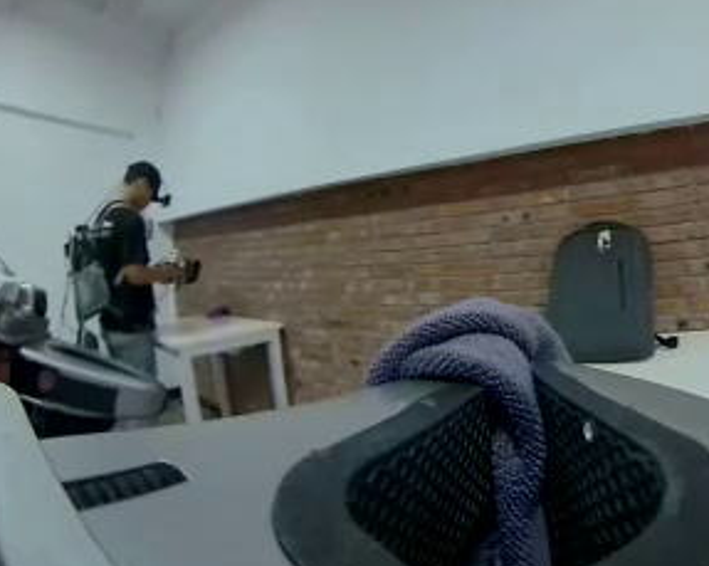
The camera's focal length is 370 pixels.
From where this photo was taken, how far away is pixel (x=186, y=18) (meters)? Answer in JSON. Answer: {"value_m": 3.0}
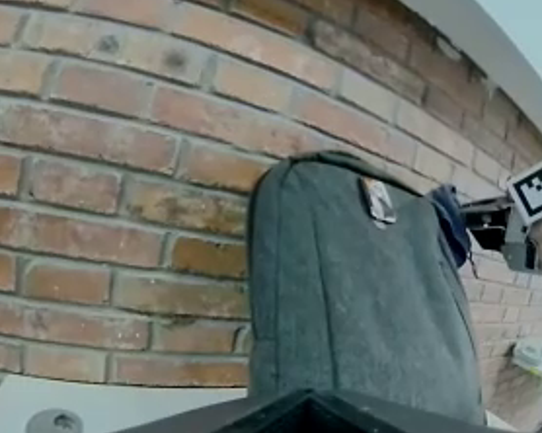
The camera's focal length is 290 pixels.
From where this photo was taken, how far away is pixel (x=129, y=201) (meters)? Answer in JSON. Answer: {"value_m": 0.3}
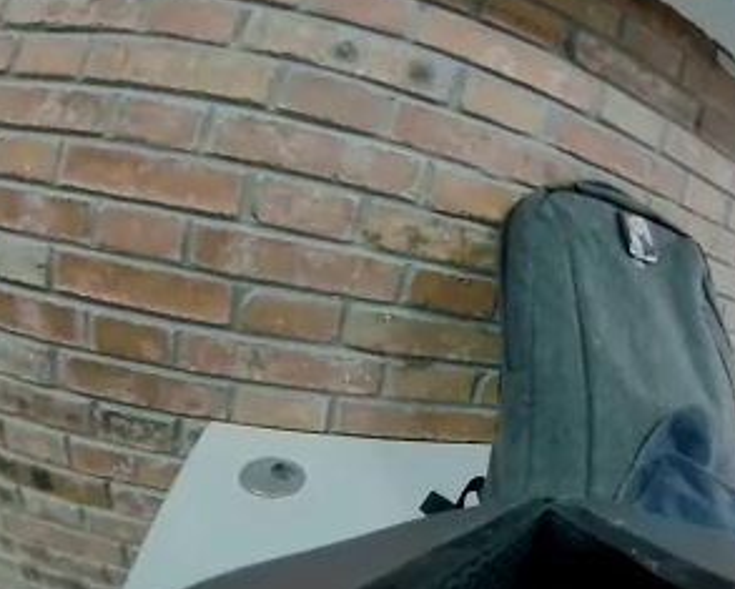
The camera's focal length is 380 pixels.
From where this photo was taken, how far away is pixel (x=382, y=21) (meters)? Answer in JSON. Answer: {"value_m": 0.4}
